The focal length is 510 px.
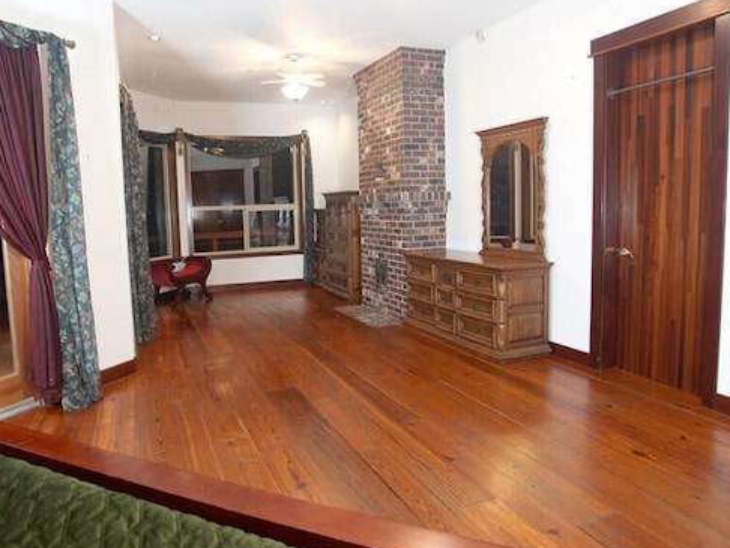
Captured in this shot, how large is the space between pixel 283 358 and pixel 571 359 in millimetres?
2299

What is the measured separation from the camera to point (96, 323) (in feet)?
11.5

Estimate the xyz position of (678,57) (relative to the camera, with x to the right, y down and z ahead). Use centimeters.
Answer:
(200, -139, 340)

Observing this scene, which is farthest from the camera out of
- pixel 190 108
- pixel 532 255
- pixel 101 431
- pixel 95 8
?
pixel 190 108

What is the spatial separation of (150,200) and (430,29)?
14.8 ft

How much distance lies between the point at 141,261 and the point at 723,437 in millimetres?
4742

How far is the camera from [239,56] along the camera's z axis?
5.20 metres

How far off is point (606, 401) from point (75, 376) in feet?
11.1

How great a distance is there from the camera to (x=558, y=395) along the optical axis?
11.4 feet

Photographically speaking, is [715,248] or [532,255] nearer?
[715,248]

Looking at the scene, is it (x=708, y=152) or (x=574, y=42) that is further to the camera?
(x=574, y=42)

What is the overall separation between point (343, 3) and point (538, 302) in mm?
2862

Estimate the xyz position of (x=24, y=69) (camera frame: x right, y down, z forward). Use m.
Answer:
(-2.09, -1.25, 2.91)

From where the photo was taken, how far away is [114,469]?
0.99m

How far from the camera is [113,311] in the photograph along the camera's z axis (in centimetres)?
365

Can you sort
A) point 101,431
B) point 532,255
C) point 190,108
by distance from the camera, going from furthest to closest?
1. point 190,108
2. point 532,255
3. point 101,431

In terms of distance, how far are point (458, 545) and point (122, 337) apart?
3.57 metres

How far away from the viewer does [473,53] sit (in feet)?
16.2

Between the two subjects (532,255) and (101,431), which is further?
(532,255)

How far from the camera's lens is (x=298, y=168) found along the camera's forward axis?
26.1 ft

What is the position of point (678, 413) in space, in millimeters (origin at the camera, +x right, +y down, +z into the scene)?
(1815, 810, 3168)

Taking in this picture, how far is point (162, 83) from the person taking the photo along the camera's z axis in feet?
20.2

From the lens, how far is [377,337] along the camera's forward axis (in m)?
4.89
